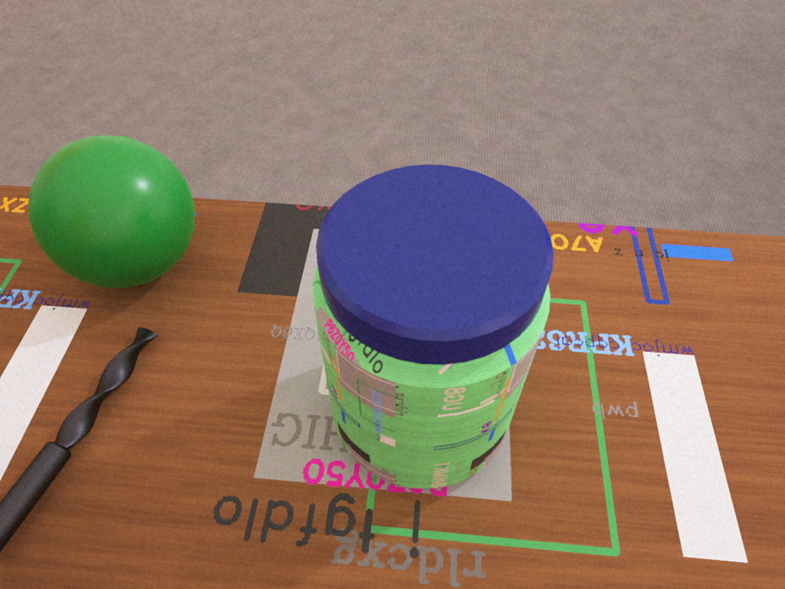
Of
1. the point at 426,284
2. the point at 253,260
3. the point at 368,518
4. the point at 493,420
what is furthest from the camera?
the point at 253,260

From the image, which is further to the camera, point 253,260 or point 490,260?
point 253,260

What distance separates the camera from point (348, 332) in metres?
0.158

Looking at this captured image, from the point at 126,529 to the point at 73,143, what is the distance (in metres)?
0.154

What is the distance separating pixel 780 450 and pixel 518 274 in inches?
6.13

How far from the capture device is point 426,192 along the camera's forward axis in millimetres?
173

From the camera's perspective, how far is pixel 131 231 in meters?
0.237

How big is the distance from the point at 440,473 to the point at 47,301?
0.199 meters

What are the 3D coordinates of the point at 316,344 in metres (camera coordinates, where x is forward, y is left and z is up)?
(0.260, 0.033, -0.022)

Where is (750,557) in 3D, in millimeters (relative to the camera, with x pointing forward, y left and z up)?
(206, -125, -92)

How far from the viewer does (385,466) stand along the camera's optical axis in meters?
0.206

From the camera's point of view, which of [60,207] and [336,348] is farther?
[60,207]

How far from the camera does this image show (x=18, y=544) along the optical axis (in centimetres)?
20.9

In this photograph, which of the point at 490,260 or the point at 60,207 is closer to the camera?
the point at 490,260

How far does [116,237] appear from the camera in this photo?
9.27 inches

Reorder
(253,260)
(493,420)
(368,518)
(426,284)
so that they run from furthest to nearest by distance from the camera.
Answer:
(253,260), (368,518), (493,420), (426,284)

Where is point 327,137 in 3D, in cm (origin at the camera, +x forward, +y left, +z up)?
(185.2, 20.3, 49.1)

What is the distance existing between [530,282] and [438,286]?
0.024 meters

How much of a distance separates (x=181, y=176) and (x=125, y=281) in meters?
0.052

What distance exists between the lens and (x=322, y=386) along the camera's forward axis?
247 mm

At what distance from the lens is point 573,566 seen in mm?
204

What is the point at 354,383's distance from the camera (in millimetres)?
170

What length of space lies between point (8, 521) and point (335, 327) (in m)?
0.142
